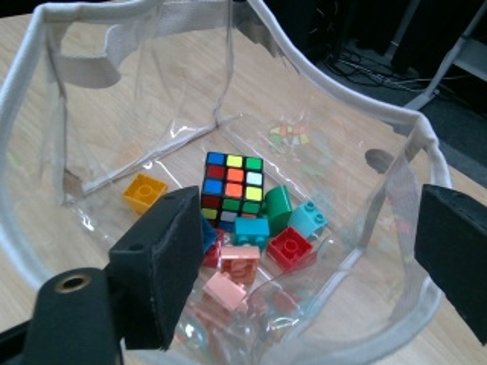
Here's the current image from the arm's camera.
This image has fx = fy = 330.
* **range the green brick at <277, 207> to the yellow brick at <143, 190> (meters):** 0.132
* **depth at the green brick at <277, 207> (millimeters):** 316
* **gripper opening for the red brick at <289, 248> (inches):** 1.4
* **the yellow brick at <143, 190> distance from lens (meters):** 0.322
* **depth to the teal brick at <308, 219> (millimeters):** 330
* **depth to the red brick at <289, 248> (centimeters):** 32.4
